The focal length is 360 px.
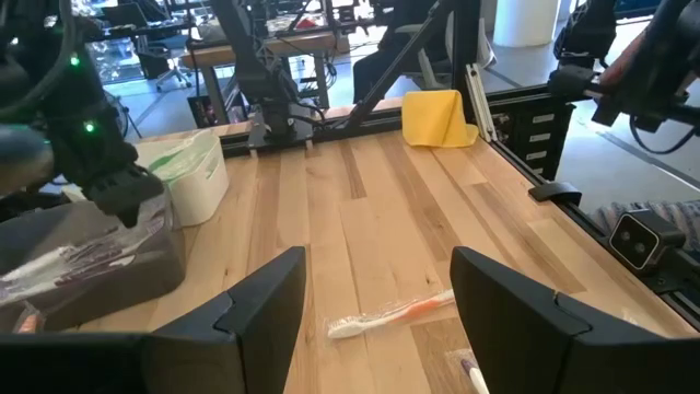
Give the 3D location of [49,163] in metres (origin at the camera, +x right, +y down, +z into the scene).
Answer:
(-0.276, -0.034, 0.320)

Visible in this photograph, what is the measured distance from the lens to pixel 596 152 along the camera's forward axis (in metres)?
2.20

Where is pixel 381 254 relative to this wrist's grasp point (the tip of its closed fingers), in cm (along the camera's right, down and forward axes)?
(2.4, 4.4, 30.7)

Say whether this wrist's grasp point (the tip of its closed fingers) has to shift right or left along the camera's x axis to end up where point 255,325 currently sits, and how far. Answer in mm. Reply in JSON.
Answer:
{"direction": "left", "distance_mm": 27}

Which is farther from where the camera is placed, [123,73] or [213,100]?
[123,73]

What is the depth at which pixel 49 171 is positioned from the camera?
1.064ft

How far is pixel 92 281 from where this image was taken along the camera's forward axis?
0.36 meters

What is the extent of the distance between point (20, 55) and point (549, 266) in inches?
20.23

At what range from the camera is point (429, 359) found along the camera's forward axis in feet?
0.99

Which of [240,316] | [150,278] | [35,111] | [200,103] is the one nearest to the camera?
[240,316]

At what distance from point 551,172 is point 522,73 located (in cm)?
295.8

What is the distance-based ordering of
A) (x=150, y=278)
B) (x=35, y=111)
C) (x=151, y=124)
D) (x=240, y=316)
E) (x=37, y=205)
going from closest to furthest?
1. (x=240, y=316)
2. (x=35, y=111)
3. (x=150, y=278)
4. (x=37, y=205)
5. (x=151, y=124)

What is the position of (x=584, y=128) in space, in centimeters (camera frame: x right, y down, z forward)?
(163.9, -50.6, 247.6)

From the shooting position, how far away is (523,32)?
377.8 cm

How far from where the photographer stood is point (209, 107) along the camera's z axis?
7.641ft

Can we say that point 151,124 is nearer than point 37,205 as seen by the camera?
No

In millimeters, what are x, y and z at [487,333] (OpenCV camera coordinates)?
(33, 32, 85)

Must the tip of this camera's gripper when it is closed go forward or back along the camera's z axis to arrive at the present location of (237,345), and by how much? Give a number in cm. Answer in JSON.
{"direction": "back", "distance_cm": 5.4}

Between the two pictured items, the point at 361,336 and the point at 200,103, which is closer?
the point at 361,336

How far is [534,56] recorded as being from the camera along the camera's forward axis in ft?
12.12

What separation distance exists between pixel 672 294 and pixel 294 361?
0.35 meters

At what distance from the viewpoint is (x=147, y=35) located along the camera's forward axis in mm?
3451

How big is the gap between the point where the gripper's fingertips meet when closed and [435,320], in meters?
0.25

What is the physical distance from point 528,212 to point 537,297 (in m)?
0.42

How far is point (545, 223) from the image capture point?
42.8 cm

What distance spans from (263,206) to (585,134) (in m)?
2.60

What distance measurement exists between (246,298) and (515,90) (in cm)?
79.9
